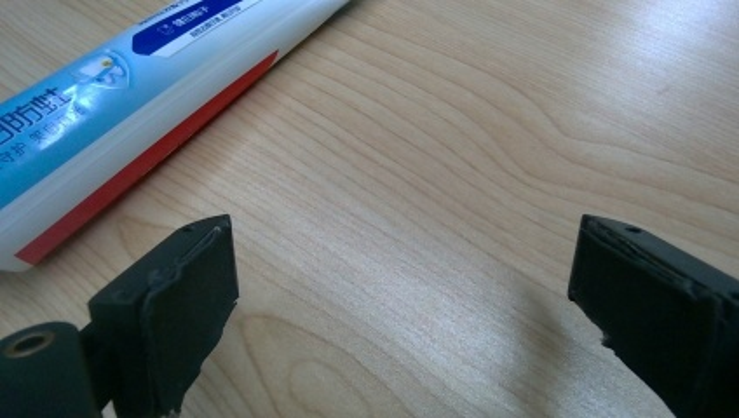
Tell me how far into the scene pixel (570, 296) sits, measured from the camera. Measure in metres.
0.098
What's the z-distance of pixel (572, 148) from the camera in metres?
0.138
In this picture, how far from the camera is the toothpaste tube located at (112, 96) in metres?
0.112
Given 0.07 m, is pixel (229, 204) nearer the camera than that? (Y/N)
N
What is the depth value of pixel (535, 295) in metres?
0.111
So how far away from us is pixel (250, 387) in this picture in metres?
0.100
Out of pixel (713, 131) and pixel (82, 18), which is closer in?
pixel (713, 131)
